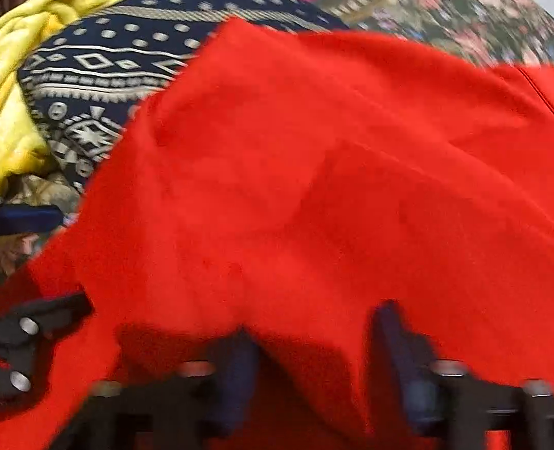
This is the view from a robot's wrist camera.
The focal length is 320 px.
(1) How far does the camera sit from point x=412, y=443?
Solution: Depth: 0.083 metres.
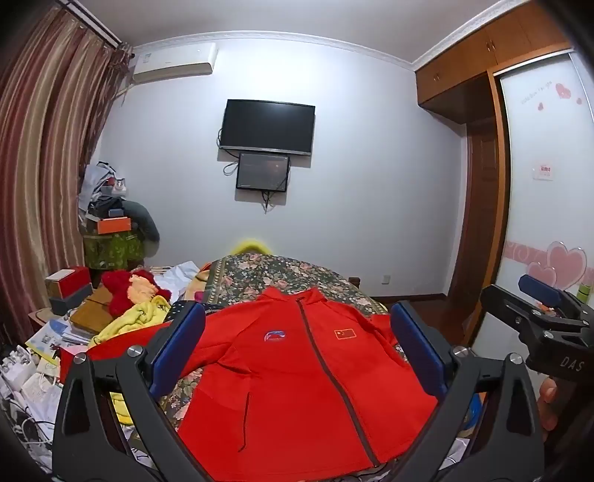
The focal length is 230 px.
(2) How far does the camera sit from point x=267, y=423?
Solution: Depth: 0.288 metres.
